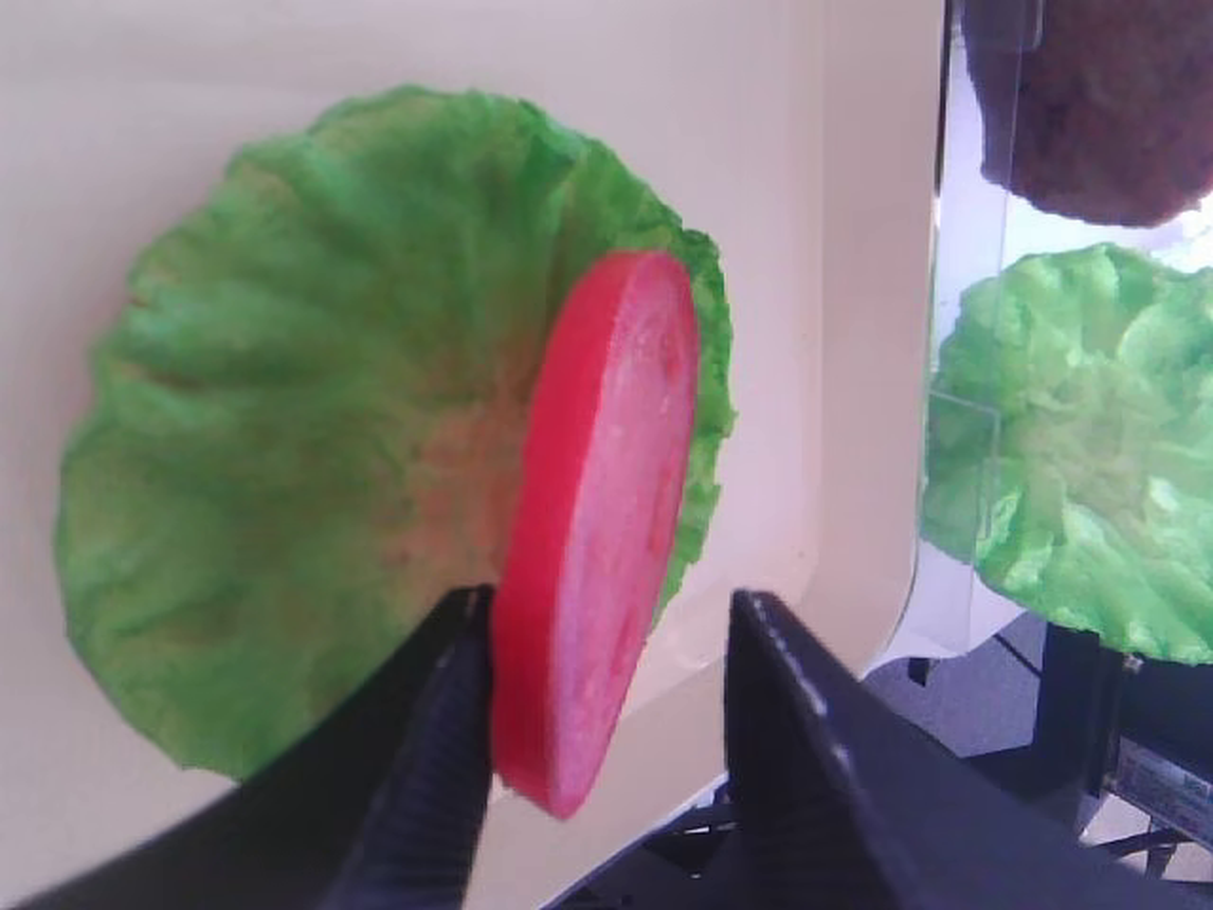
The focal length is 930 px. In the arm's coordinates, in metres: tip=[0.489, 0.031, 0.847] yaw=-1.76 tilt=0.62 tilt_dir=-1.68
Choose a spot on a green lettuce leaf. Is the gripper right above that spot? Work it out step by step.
Green lettuce leaf: pixel (285, 493)
Spot straight below the gripper: (454, 509)
Gap right in the image ~ -0.027 m
Gap up in the image ~ 0.010 m
Image right, in the arm's axes = (cos(yaw), sin(yaw)) = (cos(-1.76), sin(-1.76)) = (-0.188, -0.982)
Image up, in the arm's axes = (-sin(yaw), cos(yaw)) = (0.982, -0.188)
Move = gap right * image right + gap up * image up = -0.027 * (-0.188, -0.982) + 0.010 * (0.982, -0.188) = (0.015, 0.025) m
Goal = tip + move = (0.489, 0.031) + (0.015, 0.025) = (0.504, 0.056) m
Length of the move = sqrt(0.015**2 + 0.025**2) = 0.029 m
Lined up (within 0.02 m)? 0.029 >= 0.02, so no
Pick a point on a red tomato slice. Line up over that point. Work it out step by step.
Red tomato slice: pixel (596, 567)
Spot straight below the gripper: (454, 509)
Gap right in the image ~ -0.008 m (as if seen from straight overhead; perspective puts the point's pixel right of the landing spot)
Gap up in the image ~ 0.014 m (as if seen from straight overhead; perspective puts the point's pixel below the landing spot)
Image right, in the arm's axes = (cos(yaw), sin(yaw)) = (cos(-1.76), sin(-1.76)) = (-0.188, -0.982)
Image up, in the arm's axes = (-sin(yaw), cos(yaw)) = (0.982, -0.188)
Move = gap right * image right + gap up * image up = -0.008 * (-0.188, -0.982) + 0.014 * (0.982, -0.188) = (0.015, 0.005) m
Goal = tip + move = (0.489, 0.031) + (0.015, 0.005) = (0.504, 0.036) m
Length of the move = sqrt(0.015**2 + 0.005**2) = 0.016 m
Already lined up (within 0.02 m)? 0.016 < 0.02, so yes
